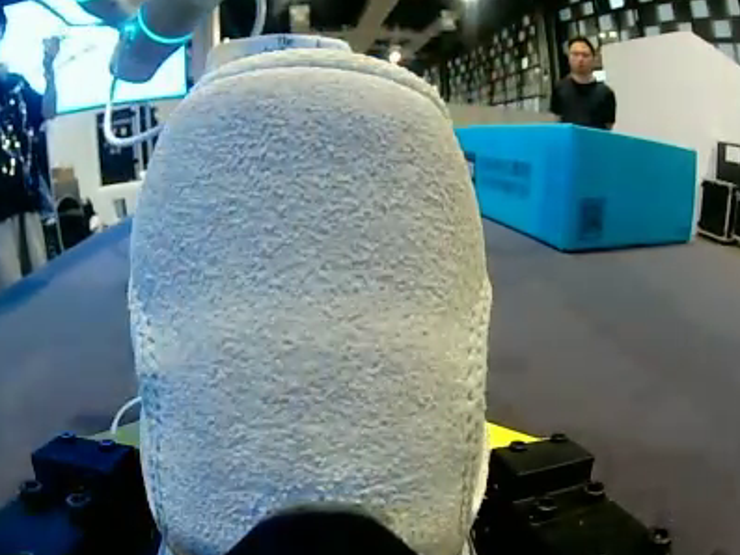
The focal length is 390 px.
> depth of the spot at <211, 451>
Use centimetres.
5.6 cm
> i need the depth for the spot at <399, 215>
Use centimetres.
6.5 cm
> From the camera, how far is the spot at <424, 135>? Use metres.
0.069 m
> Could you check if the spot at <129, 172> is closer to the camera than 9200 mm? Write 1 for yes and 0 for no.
1
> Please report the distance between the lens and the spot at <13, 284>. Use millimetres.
314 mm
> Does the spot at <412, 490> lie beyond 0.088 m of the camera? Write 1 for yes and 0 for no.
0
